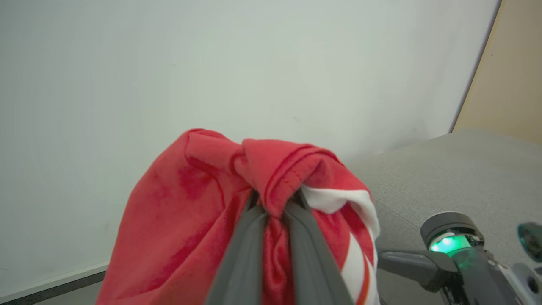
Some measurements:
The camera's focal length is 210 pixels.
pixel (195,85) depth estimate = 53 cm
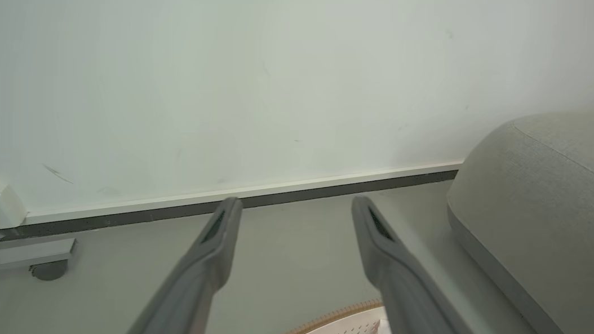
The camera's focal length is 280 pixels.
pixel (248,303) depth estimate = 53 cm
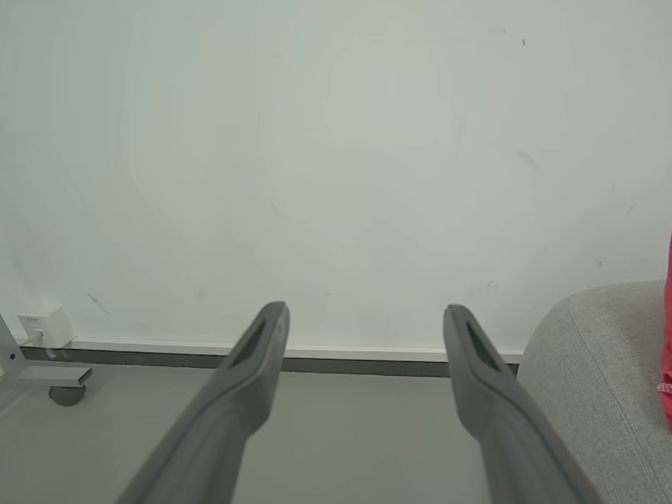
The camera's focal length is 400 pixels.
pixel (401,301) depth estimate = 73 cm
